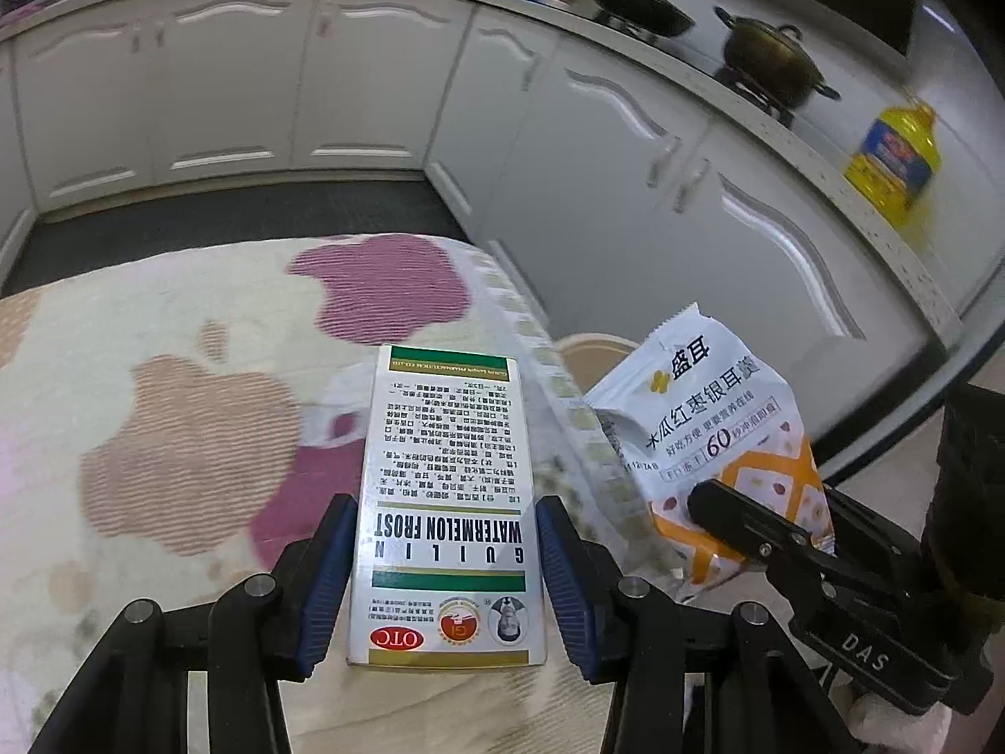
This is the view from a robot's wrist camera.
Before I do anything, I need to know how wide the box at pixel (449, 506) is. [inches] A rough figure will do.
2 in
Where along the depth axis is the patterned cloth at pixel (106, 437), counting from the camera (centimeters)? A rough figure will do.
17 cm
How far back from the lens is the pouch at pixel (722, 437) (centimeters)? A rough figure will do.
15 cm
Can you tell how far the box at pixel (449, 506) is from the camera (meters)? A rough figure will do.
0.11 m
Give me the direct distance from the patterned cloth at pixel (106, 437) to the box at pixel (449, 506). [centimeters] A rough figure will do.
19 cm
